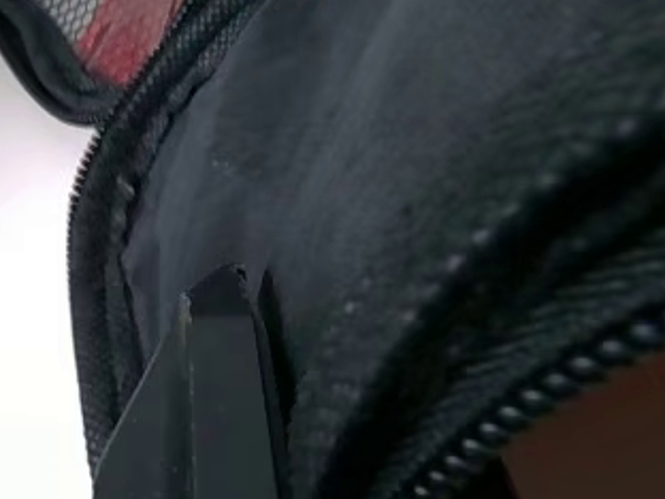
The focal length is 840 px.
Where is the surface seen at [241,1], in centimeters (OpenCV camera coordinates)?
(-1.5, -4.2, 14.0)

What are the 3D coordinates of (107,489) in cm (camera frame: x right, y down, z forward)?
(-1.8, 2.0, 6.8)

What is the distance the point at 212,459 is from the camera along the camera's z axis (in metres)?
0.066

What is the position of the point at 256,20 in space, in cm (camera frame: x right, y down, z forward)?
(-1.2, -3.6, 13.3)

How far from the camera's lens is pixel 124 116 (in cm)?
14.6

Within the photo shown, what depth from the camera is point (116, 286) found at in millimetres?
132

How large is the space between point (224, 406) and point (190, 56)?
0.090 meters

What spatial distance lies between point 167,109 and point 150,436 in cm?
8.5

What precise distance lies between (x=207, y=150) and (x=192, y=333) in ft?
0.182

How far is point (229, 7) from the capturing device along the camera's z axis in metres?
0.142

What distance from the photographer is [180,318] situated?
0.271 ft

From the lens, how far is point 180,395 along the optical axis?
73 mm

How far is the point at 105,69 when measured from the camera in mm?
184

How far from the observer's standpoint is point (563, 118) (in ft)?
0.212

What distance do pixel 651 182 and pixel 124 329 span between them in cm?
8.6

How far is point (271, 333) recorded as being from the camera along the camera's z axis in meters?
0.084

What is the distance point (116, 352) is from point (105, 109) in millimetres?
63
